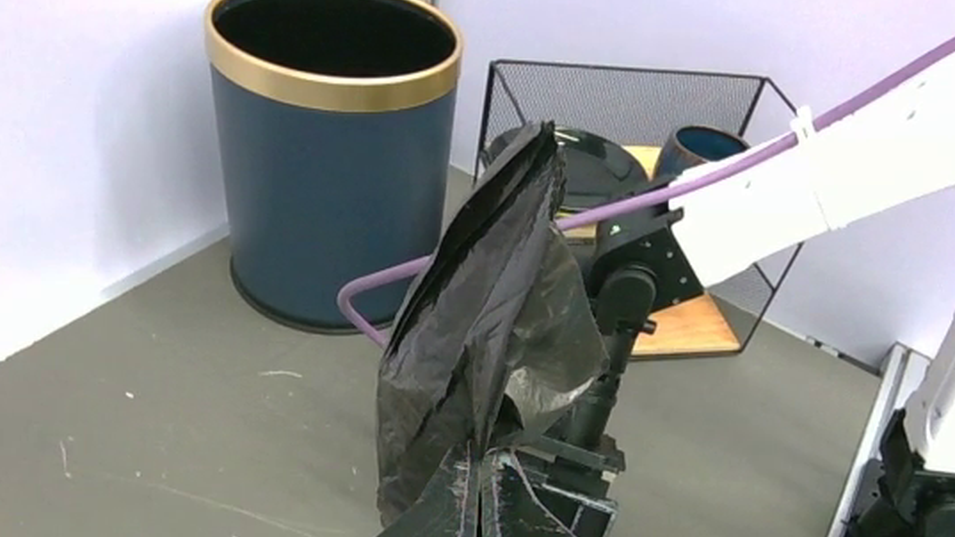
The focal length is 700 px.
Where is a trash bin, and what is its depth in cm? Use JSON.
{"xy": [374, 57], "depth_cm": 71.5}
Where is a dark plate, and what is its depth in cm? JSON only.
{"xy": [603, 173], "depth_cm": 63.2}
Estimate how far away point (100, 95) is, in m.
0.634
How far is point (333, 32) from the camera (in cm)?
70.1
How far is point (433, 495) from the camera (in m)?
0.111
